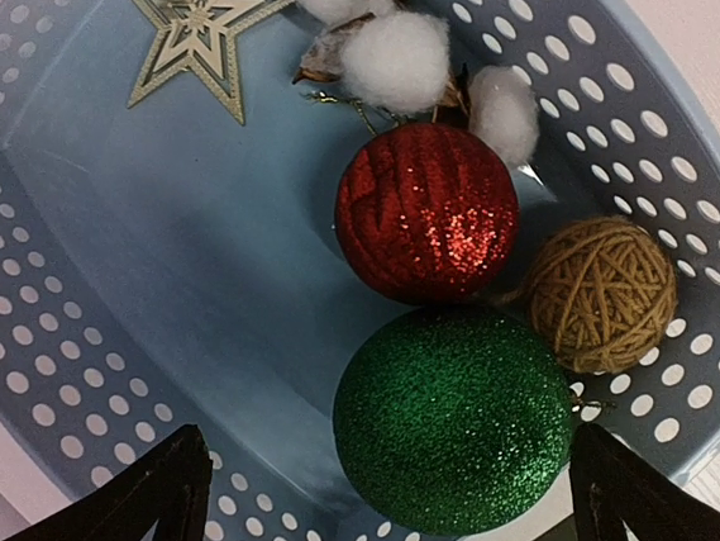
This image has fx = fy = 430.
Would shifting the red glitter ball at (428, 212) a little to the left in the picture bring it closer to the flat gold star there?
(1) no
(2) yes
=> 2
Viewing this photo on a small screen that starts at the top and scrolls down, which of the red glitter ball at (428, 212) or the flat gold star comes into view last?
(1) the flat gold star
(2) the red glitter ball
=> 2
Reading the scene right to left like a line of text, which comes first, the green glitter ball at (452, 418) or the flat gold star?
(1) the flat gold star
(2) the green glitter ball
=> 2
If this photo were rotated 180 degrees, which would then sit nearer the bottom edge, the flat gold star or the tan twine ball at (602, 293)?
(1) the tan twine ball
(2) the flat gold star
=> 2
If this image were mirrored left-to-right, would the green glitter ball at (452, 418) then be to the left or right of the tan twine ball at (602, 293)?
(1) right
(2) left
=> 1
